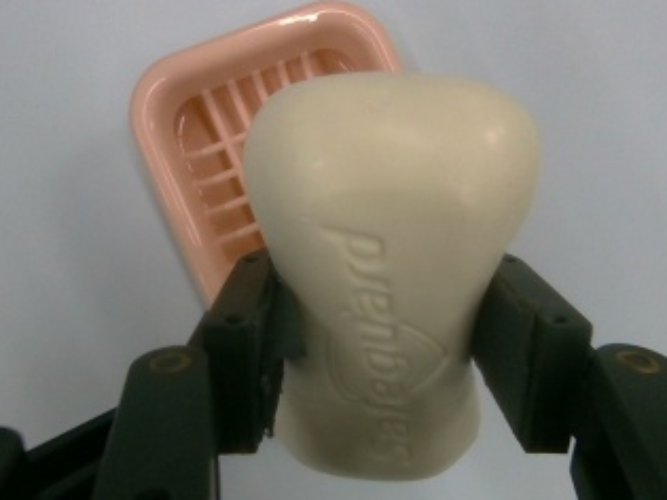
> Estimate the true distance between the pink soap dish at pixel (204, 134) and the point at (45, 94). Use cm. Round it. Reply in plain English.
roughly 6cm
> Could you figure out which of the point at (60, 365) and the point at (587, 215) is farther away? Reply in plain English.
Looks like the point at (587, 215).
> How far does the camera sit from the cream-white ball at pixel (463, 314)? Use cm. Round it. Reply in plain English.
I can't spot any cream-white ball.
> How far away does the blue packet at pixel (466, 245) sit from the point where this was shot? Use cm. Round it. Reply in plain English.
I can't answer that: there isn't a blue packet in the photo.
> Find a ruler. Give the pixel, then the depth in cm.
The camera can't see the ruler from here.
